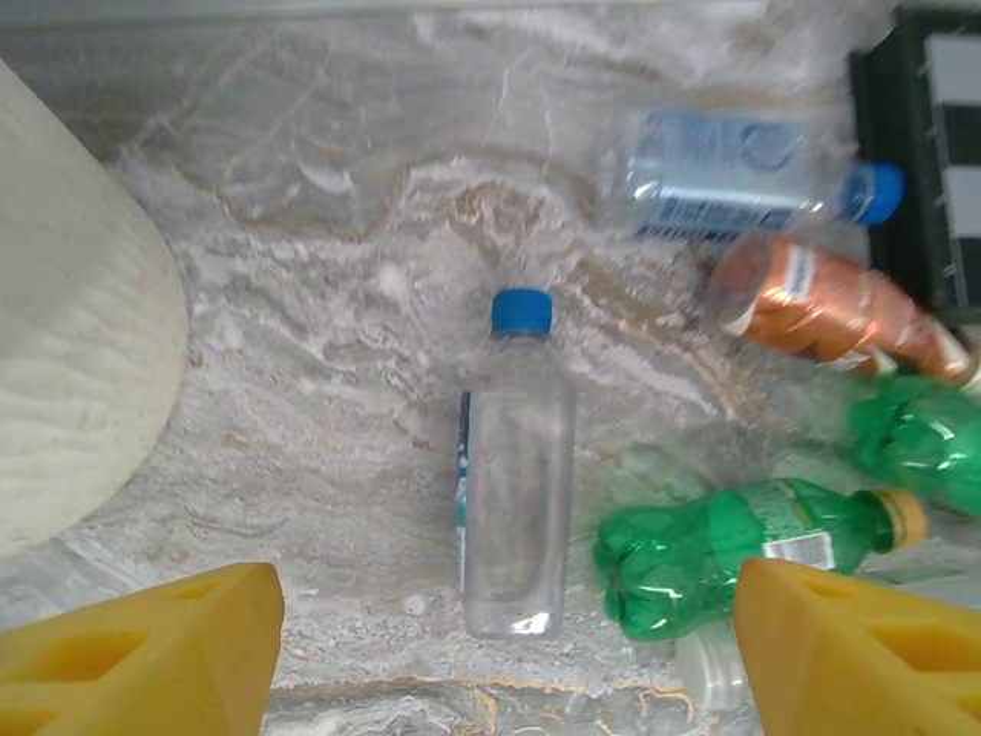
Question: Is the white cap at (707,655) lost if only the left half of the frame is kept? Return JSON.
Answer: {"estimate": "yes"}

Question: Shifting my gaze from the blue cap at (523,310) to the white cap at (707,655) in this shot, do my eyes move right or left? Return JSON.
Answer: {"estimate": "right"}

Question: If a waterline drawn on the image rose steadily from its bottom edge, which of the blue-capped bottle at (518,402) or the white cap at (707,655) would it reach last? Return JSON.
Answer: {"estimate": "the blue-capped bottle"}

